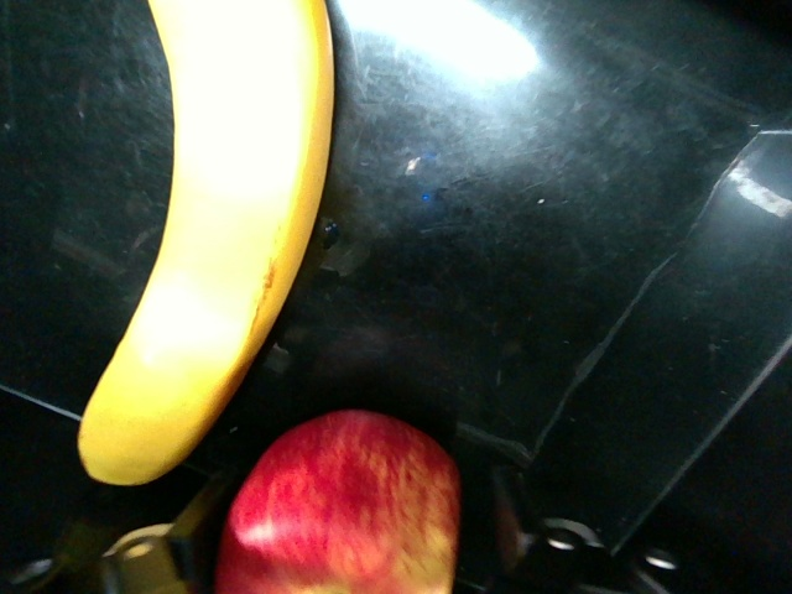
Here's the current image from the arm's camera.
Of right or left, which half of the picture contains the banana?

left

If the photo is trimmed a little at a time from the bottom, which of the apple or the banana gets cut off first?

the apple

